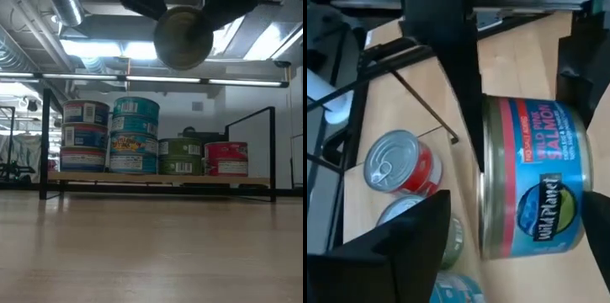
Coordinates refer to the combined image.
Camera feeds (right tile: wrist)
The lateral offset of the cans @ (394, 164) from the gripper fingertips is 14 centimeters left.
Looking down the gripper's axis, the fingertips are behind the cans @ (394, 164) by 22 centimeters.
